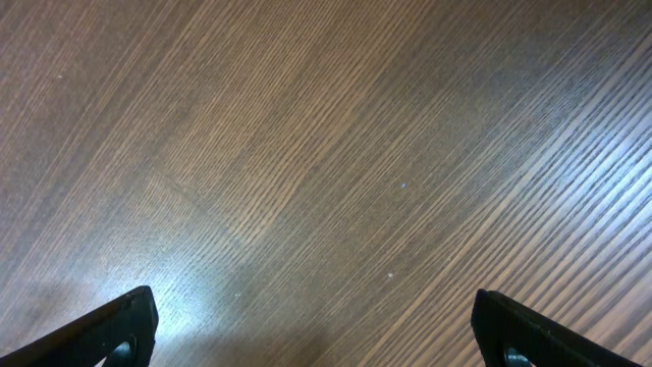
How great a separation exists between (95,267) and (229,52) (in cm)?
20.7

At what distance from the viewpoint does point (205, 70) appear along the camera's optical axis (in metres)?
0.247

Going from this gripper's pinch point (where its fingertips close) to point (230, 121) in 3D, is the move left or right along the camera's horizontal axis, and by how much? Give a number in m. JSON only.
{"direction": "left", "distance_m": 0.069}

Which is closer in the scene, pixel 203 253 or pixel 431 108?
pixel 431 108

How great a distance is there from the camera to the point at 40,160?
0.268 meters

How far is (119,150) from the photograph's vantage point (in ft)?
0.852

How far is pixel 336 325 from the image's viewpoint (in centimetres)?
25.4

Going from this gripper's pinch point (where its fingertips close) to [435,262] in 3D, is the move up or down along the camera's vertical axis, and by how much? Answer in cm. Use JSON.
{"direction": "down", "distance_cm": 2.4}

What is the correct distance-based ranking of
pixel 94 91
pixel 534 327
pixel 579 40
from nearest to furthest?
pixel 534 327 → pixel 579 40 → pixel 94 91

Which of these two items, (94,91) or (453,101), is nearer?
(453,101)

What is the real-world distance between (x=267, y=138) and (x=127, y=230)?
5.43 inches

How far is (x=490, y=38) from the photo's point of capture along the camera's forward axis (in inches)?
8.85

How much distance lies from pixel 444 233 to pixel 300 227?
0.106m

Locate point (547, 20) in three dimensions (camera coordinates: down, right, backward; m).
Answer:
(-0.109, 0.151, -0.220)

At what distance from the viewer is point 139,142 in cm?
25.7

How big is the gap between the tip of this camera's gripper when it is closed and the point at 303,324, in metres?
0.179

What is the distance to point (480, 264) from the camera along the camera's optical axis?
238mm

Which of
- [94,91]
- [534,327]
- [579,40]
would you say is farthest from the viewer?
[94,91]

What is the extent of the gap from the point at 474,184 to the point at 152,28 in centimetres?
26.5

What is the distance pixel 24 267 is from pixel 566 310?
1.414 ft

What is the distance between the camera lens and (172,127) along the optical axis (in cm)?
25.3

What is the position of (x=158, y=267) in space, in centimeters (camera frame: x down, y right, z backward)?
(6.9, -13.3, -26.5)

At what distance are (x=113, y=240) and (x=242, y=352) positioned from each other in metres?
0.139

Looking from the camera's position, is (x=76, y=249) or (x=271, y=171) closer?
(x=271, y=171)

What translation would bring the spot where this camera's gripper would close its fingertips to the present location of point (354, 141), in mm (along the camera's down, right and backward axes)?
(-65, 23, -145)

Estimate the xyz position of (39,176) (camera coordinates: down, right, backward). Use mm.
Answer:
(-4, -234, -269)

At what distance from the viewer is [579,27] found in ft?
0.717
